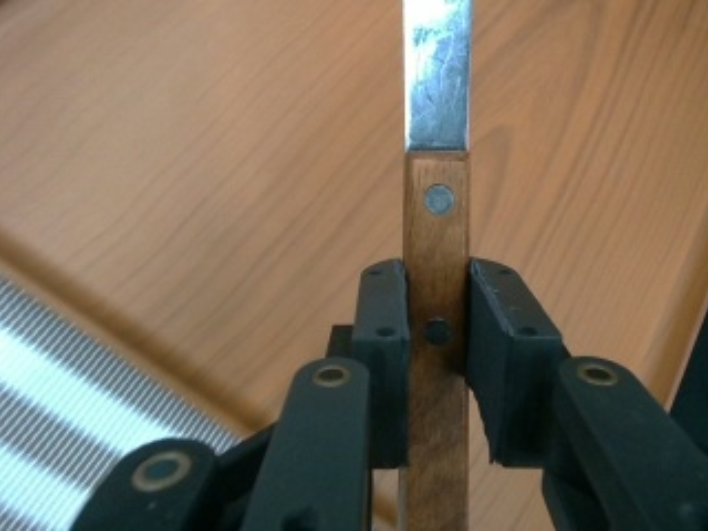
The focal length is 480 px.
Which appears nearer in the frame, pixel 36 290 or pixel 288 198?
pixel 36 290

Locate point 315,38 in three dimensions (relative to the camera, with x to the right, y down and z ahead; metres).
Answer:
(-0.014, -0.086, 0.185)

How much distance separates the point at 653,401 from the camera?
6.1 cm

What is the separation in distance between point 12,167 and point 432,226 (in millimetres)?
130

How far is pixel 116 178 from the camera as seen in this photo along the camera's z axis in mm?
156

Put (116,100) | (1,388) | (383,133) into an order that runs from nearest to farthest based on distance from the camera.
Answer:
(1,388) → (116,100) → (383,133)

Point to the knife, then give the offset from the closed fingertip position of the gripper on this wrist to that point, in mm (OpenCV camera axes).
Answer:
[436, 222], offset (-4, -16, -24)

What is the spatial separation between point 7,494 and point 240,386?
64mm

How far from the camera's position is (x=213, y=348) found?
15.5 centimetres

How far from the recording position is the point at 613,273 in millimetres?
204

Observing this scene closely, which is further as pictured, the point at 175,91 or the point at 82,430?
the point at 175,91

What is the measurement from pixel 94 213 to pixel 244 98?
62 mm

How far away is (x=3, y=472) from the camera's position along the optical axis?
0.449 ft

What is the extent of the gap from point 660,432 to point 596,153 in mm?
190

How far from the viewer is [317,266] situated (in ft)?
0.554

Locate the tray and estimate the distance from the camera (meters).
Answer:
[202, 189], 0.163 meters

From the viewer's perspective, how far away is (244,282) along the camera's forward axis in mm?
161

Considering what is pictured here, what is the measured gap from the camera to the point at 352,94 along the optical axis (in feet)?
0.607

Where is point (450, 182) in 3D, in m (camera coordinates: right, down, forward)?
(0.018, -0.015, 0.086)
